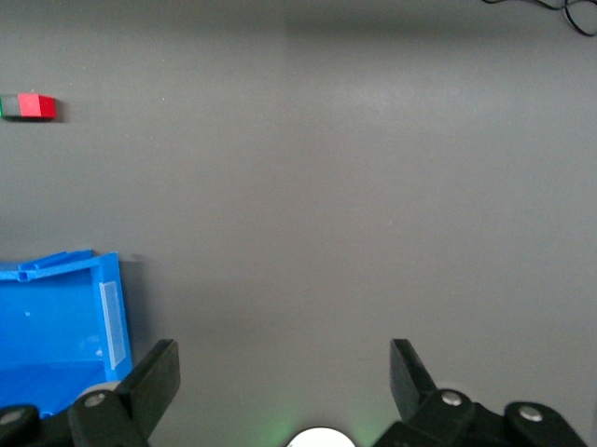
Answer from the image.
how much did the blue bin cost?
Can't tell from a photo.
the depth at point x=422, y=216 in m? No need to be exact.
Somewhere near 0.64 meters.
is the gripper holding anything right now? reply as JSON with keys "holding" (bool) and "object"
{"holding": false, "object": null}
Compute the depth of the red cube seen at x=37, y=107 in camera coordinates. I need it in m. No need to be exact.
About 0.60 meters from the camera.
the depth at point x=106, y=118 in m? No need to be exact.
Around 0.64 meters.
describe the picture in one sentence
A wrist-camera view of a plain grey surface with black gripper fingers at the bottom, a blue plastic bin at the left, a small red and dark block above it, a black cable at the top right and a bright white round shape at the bottom edge.
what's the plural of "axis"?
Axes
